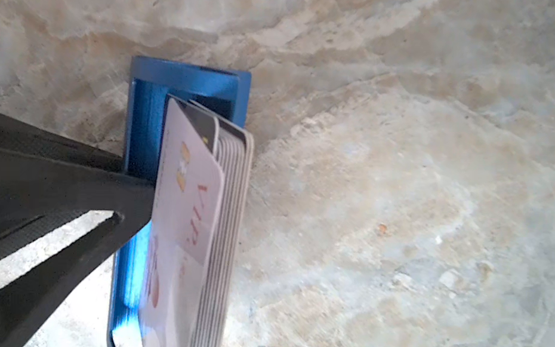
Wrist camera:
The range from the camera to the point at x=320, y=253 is 6.7 inches.
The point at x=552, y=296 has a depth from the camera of 7.0 inches.
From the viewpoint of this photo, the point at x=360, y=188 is 6.5 inches away.
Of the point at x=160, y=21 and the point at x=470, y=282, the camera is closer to the point at x=160, y=21.
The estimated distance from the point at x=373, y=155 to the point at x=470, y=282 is 2.3 inches.
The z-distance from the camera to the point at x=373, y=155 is 6.4 inches.
